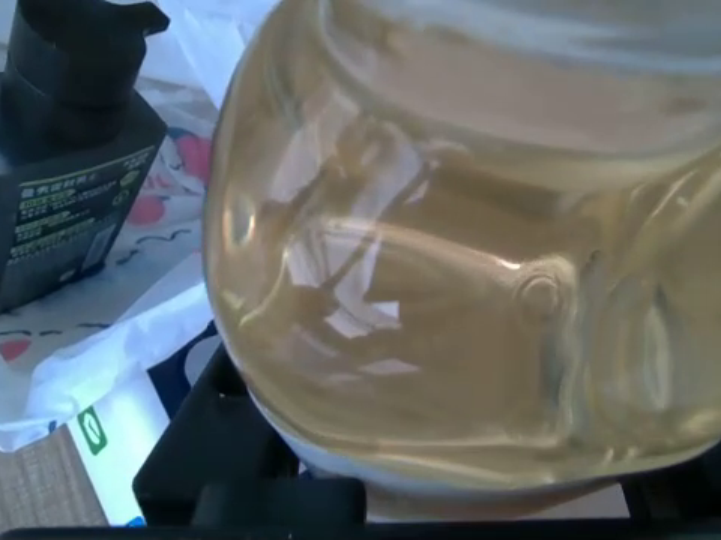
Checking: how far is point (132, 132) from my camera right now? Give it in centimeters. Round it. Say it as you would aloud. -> seventeen centimetres
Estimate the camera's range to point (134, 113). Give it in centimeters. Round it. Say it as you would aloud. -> seventeen centimetres
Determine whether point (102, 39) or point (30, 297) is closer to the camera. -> point (102, 39)
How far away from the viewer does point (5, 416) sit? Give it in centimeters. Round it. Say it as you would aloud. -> fifteen centimetres
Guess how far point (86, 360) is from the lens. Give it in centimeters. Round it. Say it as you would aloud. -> sixteen centimetres
